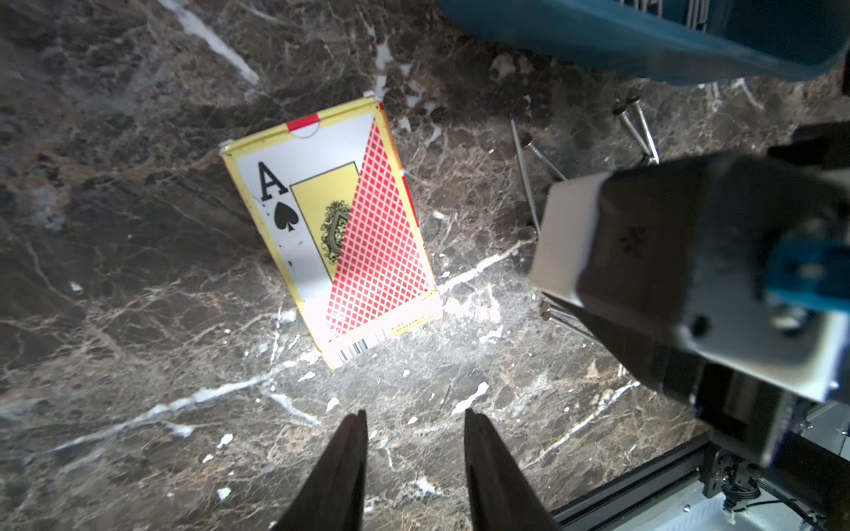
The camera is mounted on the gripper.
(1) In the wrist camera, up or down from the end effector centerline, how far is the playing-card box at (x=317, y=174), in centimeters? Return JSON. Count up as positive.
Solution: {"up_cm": 6.1}
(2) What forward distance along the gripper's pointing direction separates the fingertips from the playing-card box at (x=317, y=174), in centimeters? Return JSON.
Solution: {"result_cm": 6.4}
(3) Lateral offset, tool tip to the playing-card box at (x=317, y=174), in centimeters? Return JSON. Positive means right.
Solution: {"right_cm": -4.2}
